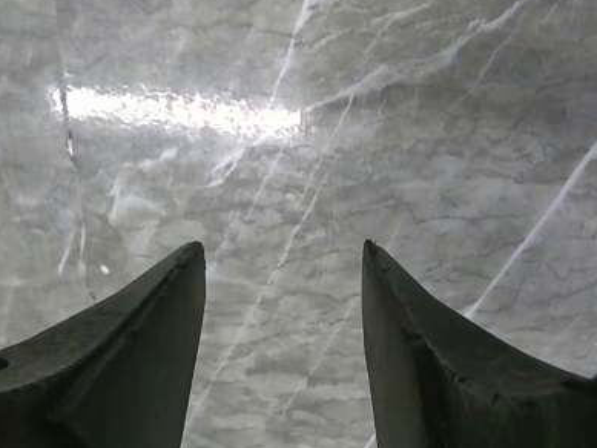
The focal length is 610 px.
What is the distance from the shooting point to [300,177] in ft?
0.730

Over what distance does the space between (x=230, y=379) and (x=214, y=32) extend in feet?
0.507

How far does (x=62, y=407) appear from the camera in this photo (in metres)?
0.065

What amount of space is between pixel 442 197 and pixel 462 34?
5.8 centimetres

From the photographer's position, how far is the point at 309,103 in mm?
208

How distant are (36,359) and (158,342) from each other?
27mm

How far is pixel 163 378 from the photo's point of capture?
110 millimetres

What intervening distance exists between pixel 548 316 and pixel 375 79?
113 millimetres

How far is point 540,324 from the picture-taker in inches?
9.20

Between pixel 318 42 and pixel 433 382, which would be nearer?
pixel 433 382

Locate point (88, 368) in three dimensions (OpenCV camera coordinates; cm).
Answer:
(-2.6, 1.8, 7.7)

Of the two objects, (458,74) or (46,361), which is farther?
(458,74)

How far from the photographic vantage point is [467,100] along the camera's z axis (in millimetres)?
198

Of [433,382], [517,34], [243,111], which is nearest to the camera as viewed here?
[433,382]

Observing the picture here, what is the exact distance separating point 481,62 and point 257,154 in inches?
3.32

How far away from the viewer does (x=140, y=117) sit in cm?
22.3

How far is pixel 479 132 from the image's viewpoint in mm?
202

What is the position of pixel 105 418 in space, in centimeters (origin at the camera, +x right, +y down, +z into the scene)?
(-2.5, 2.5, 7.9)

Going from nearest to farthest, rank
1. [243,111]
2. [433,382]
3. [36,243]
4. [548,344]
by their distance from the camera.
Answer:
[433,382], [243,111], [548,344], [36,243]

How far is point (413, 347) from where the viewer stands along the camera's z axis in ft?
0.280

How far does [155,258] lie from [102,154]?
0.049m

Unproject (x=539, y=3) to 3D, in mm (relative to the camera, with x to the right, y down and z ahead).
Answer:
(74, -68, 180)

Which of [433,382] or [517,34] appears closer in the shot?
[433,382]
